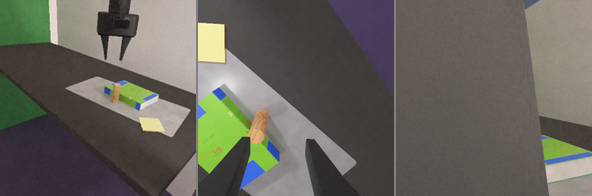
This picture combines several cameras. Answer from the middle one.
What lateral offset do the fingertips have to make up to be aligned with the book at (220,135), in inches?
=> left by 4.8 inches
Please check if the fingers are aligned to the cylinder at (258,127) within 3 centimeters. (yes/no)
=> no
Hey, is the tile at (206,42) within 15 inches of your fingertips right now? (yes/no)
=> yes
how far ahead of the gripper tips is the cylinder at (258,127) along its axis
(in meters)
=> 0.126 meters
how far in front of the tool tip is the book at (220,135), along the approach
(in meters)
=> 0.171 meters
